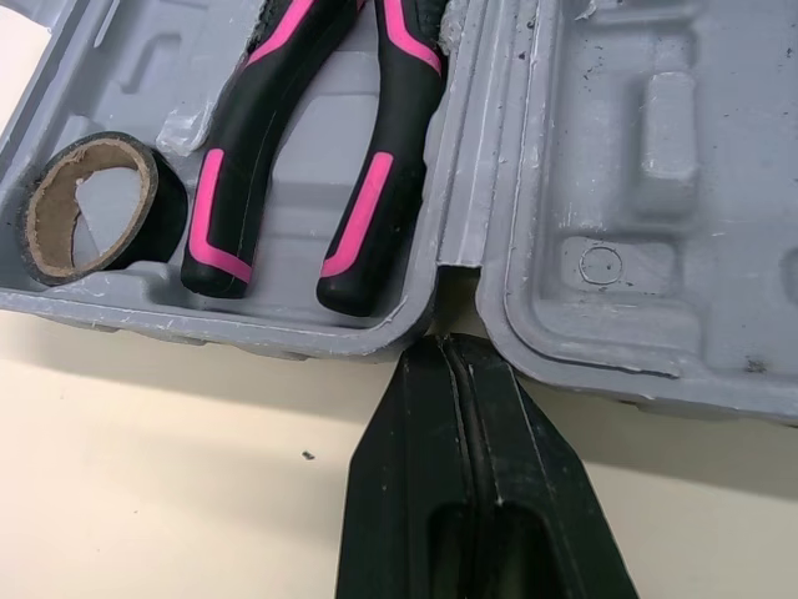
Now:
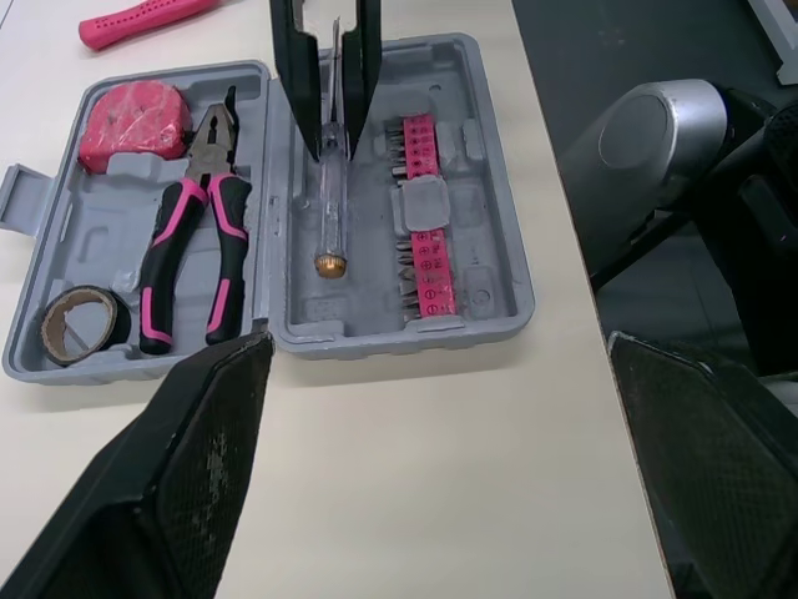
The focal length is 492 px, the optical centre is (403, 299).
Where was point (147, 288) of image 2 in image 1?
[215, 153]
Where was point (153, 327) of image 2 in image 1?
[212, 240]
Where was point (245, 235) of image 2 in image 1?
[439, 60]
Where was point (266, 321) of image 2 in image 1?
[473, 276]
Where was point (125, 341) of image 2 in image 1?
[166, 257]
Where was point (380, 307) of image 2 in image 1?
[774, 292]
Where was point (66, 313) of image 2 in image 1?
[80, 183]
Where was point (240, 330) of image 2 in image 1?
[401, 285]
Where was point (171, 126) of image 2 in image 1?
out of view
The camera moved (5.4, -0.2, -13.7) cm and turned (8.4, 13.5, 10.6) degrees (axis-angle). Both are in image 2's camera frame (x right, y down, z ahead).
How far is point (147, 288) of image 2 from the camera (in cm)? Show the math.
Match in image 1: (215, 153)
Lens distortion: small
Without the rotation = (215, 153) rotated by (-8.4, -13.5, -10.6) degrees = (54, 266)
Disparity in x = 54 - 147 = -93 px
Pixels from centre = 54 - 403 = -349 px
Depth = (focal length × move right - pixels from centre × move ahead) / disparity = (492 × 5.4 - (-349) × (-13.7)) / (-93) = (2656.8 - 4781.3) / (-93) = -2124.5 / (-93) = 22.8 cm
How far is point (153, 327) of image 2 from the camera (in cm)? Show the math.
Match in image 1: (212, 240)
Lens distortion: small
Without the rotation = (212, 240) rotated by (-8.4, -13.5, -10.6) degrees = (61, 362)
Disparity in x = 61 - 153 = -92 px
Pixels from centre = 61 - 403 = -342 px
Depth = (focal length × move right - pixels from centre × move ahead) / disparity = (492 × 5.4 - (-342) × (-13.7)) / (-92) = (2656.8 - 4685.4) / (-92) = -2028.6 / (-92) = 22.1 cm
